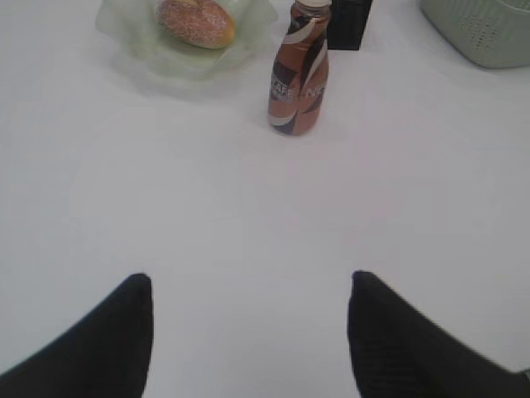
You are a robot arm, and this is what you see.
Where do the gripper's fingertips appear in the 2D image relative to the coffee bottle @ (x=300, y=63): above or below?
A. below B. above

A. below

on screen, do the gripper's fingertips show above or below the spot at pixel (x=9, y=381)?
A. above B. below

A. above

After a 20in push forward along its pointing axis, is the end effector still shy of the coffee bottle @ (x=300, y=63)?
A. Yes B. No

B. No

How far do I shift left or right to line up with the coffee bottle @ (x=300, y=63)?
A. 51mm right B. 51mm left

A. 51mm right

